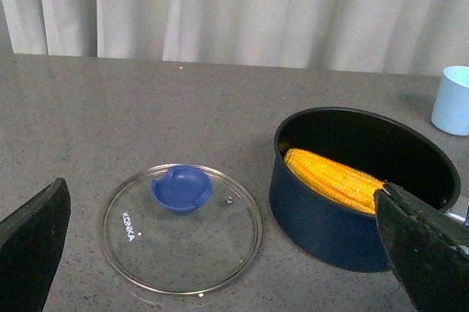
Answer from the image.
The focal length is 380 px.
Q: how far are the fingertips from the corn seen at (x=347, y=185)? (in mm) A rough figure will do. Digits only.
292

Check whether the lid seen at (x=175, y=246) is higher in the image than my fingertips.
no

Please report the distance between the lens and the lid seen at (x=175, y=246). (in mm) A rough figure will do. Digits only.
376

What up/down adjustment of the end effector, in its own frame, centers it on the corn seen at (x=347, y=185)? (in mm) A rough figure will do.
164 down

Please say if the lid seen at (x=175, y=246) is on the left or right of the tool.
left

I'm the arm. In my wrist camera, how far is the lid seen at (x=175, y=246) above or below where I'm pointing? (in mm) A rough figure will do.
232 down

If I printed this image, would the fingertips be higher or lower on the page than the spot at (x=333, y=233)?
higher

